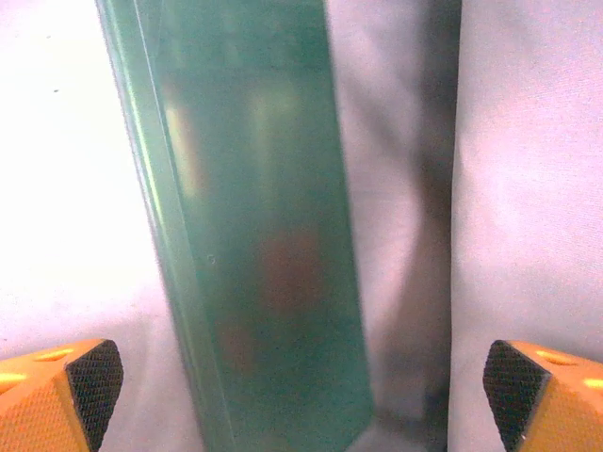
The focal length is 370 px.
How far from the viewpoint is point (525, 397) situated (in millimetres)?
78

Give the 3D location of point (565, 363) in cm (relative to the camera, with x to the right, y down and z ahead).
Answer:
(5.6, 2.9, 7.7)

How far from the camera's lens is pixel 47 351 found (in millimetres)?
82

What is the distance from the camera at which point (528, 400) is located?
0.08m

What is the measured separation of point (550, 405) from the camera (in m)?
0.07

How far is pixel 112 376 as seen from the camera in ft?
0.30

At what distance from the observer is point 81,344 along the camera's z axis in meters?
0.09

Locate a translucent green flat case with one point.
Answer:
(253, 234)

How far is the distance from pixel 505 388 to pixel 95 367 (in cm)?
9.5

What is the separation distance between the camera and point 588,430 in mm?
62

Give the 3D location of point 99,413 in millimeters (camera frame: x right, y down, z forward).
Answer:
(-47, 45, 87)

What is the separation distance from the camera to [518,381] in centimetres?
8.1
